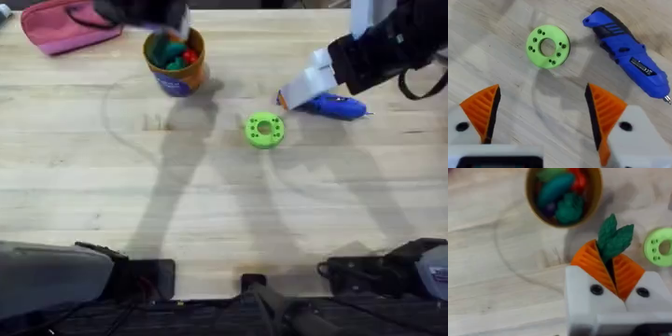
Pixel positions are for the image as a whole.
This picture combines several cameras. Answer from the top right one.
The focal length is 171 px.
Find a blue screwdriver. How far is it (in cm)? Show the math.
Pixel: (627, 52)
Endpoints: (592, 13), (668, 95)
Size in the image = sqrt((668 - 592)**2 + (95 - 13)**2) = 112 px
Physical size ~ 20.4 cm
Depth = focal length * physical size / size in the image = 171 * 20.4 / 112 = 31.1 cm
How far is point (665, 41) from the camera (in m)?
0.323
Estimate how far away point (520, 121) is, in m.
0.418
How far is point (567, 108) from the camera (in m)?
0.388
